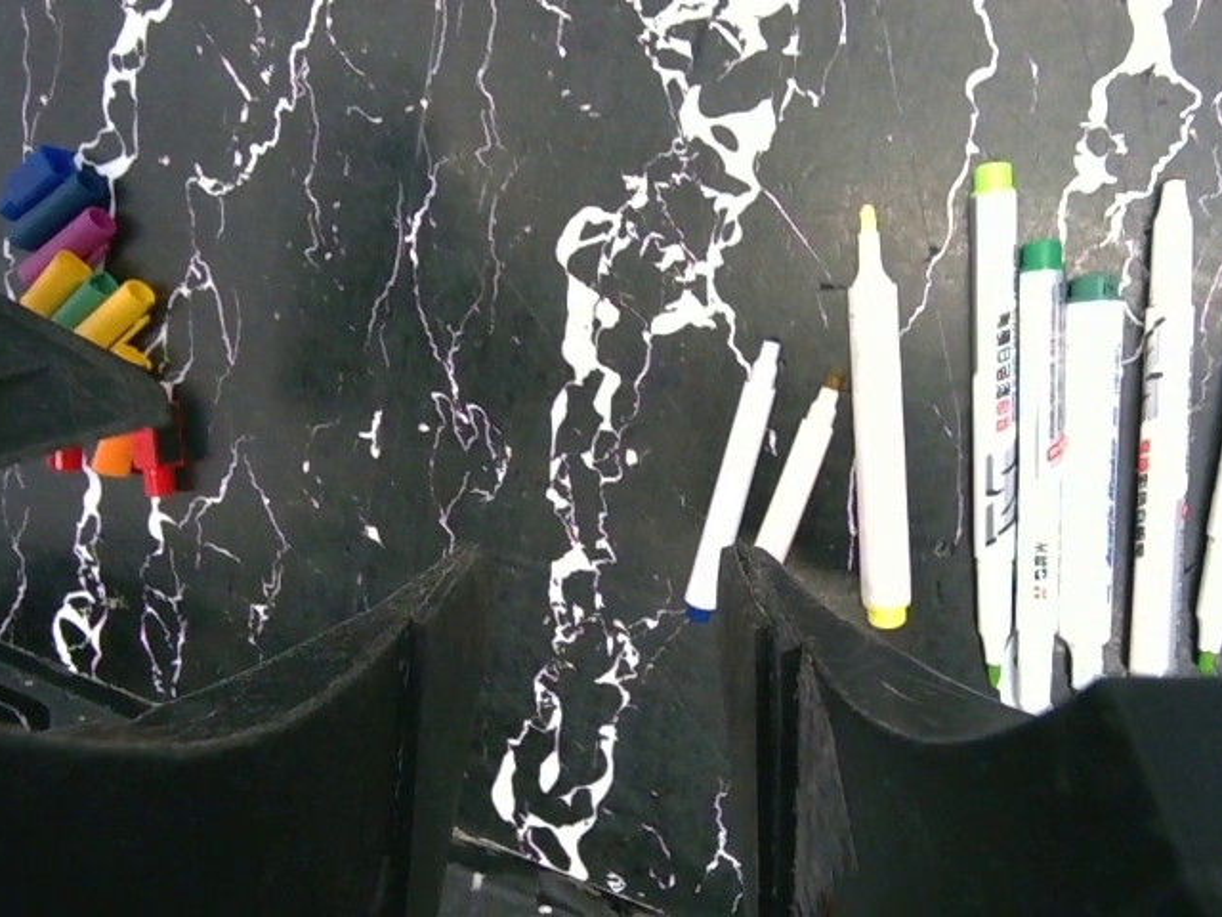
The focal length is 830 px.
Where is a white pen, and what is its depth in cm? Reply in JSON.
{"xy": [745, 440], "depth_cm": 23.4}
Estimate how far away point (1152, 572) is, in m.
0.203
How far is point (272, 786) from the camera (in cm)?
6.3
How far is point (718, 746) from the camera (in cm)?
25.4
